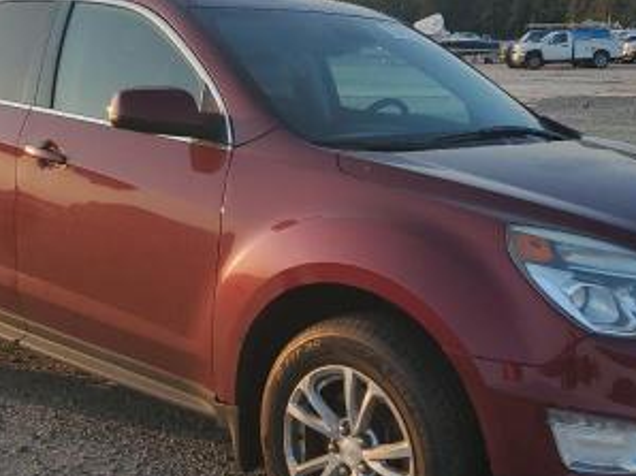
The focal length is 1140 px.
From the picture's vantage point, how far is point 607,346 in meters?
2.92

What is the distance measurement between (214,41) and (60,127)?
0.72m

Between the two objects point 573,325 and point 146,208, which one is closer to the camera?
point 573,325

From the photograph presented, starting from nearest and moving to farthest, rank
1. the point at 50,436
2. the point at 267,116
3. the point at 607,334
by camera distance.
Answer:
the point at 607,334 < the point at 267,116 < the point at 50,436

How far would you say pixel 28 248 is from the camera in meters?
4.33

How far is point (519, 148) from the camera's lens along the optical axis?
3.94m

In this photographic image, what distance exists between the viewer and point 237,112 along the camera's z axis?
12.2ft

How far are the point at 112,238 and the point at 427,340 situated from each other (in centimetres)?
130

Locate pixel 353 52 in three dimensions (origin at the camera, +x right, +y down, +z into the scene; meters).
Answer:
(0.14, -0.72, 4.43)

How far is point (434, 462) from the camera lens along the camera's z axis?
3.11 meters

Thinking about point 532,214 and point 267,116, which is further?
point 267,116

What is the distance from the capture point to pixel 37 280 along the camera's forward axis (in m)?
4.33

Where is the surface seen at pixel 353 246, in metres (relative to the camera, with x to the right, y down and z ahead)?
(0.10, 0.02, 3.26)

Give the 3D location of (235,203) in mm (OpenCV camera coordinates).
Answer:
(-258, -107, 3589)

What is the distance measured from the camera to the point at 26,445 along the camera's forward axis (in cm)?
442

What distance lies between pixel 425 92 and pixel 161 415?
1.72 metres

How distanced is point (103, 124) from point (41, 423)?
1343 millimetres

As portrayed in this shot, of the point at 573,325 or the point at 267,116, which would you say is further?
the point at 267,116

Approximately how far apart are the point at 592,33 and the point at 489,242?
45867mm

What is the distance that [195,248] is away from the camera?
145 inches

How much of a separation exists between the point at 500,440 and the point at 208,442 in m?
1.70

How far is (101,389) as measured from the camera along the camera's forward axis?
5081mm

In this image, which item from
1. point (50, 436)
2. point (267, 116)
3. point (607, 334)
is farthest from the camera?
point (50, 436)
